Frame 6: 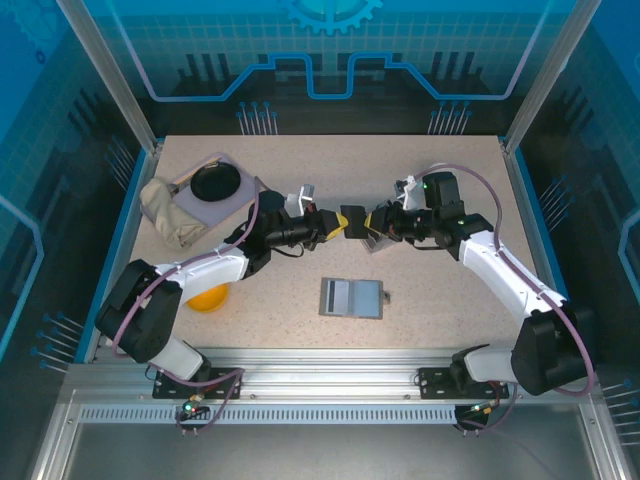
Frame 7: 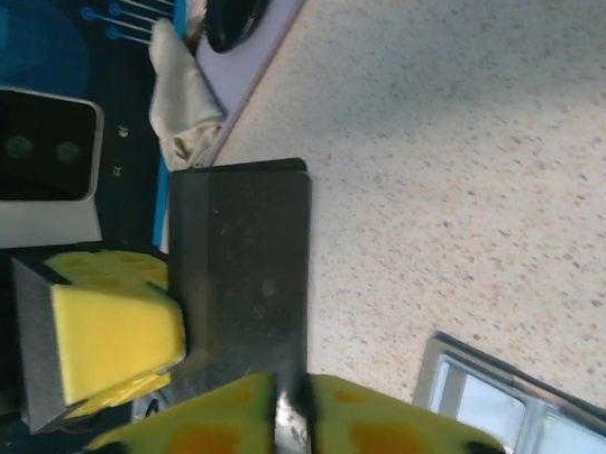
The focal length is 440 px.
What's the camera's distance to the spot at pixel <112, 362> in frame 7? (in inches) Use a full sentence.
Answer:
The picture puts the spot at pixel <112, 362> in frame 7 at a depth of 4.7 in.
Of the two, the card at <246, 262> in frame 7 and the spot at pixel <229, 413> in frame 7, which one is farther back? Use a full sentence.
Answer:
As for the card at <246, 262> in frame 7 and the spot at pixel <229, 413> in frame 7, the farther away is the card at <246, 262> in frame 7.
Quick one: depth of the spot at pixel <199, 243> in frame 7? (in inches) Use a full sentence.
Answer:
From the lens, the spot at pixel <199, 243> in frame 7 is about 4.6 in away.
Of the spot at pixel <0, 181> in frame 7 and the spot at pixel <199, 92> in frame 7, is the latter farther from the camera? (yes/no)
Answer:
Yes
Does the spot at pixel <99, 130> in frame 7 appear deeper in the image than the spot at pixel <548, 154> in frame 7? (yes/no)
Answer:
No
